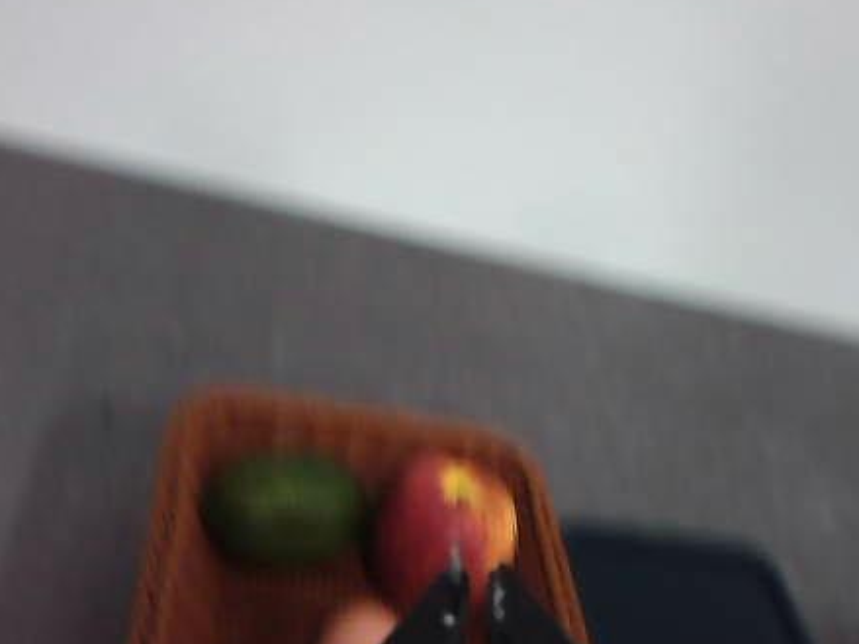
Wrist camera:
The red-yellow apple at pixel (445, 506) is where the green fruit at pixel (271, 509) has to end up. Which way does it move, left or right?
Right
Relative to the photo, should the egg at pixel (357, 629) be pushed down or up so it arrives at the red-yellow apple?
Up
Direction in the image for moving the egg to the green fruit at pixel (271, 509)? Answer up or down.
Up
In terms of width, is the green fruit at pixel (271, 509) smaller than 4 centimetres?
No
